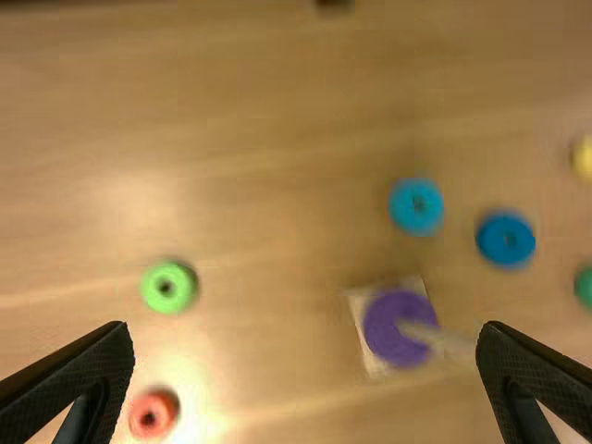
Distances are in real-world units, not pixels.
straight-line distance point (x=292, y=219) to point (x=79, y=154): 25.4 cm
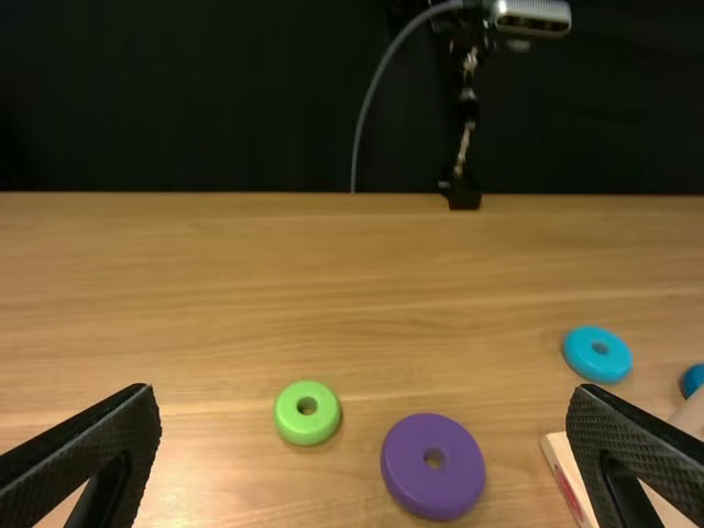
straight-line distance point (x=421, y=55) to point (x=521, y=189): 31.9 cm
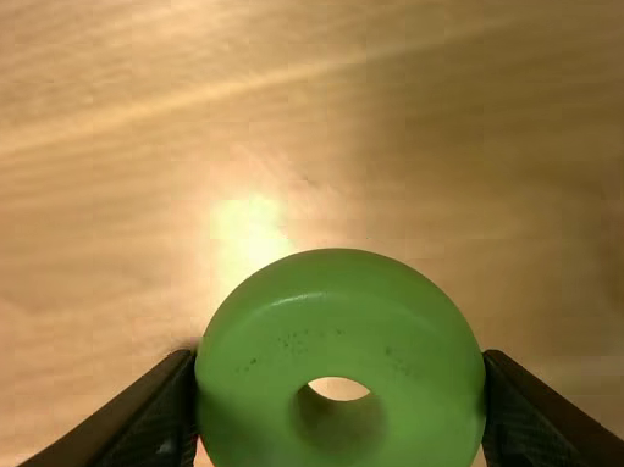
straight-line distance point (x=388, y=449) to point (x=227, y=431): 2.7 cm
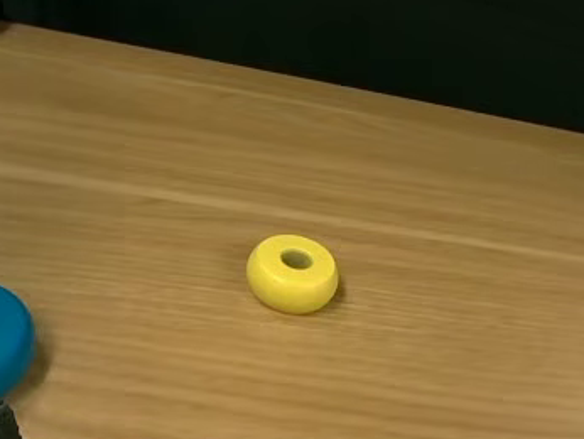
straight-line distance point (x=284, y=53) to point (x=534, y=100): 28.0 cm
